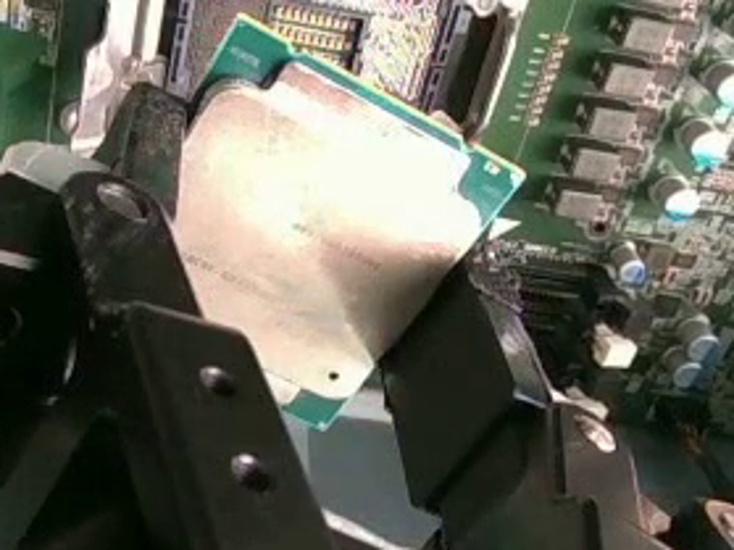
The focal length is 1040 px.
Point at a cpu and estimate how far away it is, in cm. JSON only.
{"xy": [330, 206], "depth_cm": 13.6}
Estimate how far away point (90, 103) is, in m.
0.226
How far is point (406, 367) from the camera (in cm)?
14.7
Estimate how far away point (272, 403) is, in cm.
9.1
